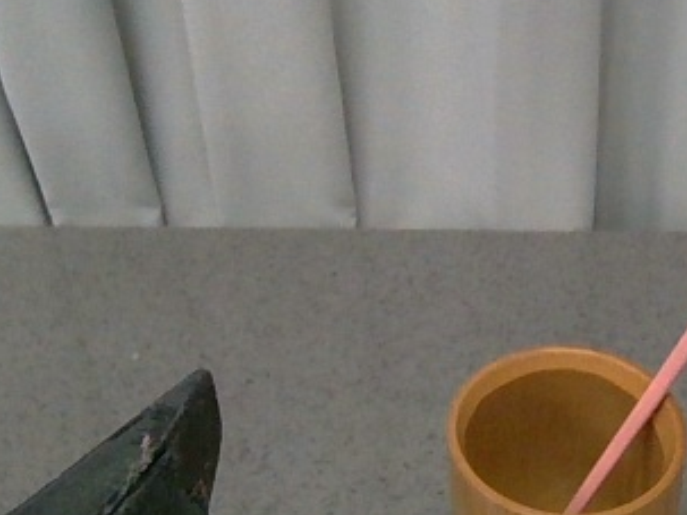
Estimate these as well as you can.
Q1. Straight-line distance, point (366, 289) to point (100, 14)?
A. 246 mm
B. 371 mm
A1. A

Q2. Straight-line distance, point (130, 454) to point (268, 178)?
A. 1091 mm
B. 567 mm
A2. B

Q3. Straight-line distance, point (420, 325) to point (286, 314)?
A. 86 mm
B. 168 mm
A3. A

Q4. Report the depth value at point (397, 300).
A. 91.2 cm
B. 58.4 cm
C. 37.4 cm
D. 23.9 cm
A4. B

